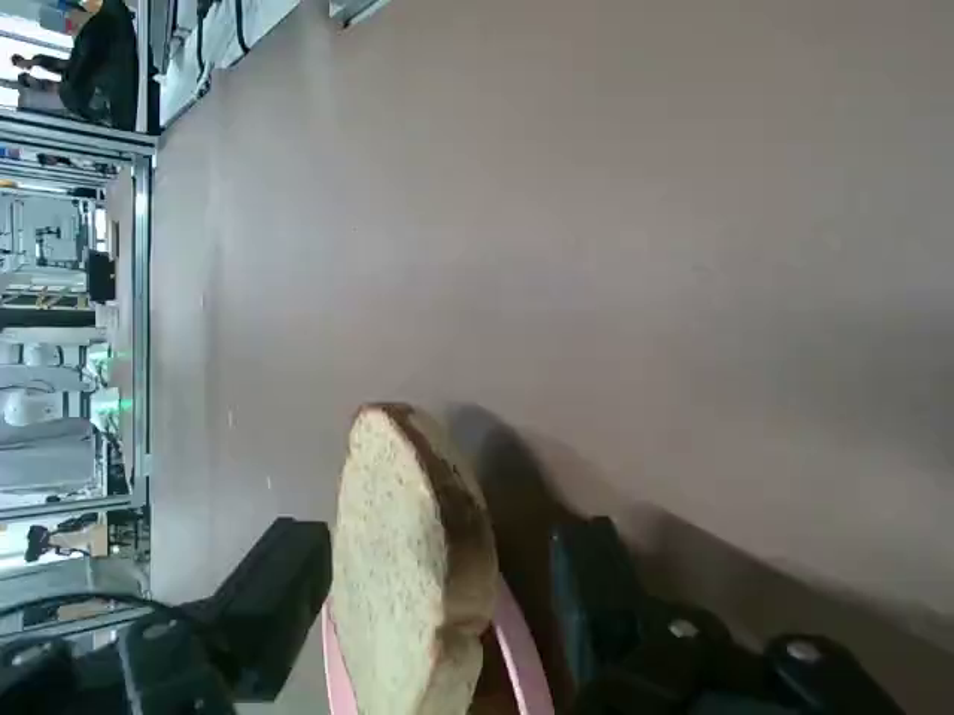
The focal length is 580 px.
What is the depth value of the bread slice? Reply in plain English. Looks like 196 mm.
